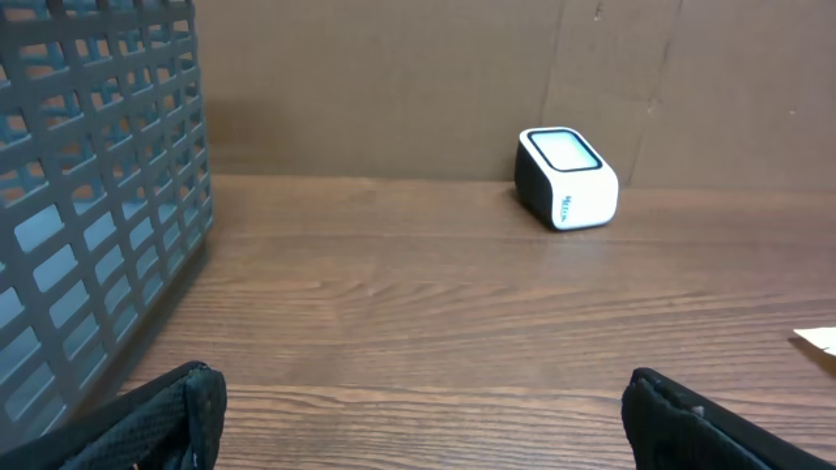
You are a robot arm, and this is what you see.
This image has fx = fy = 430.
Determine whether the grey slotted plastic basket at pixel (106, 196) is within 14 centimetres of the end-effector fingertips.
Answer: no
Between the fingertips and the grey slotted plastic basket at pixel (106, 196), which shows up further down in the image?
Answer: the fingertips
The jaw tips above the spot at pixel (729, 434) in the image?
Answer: yes
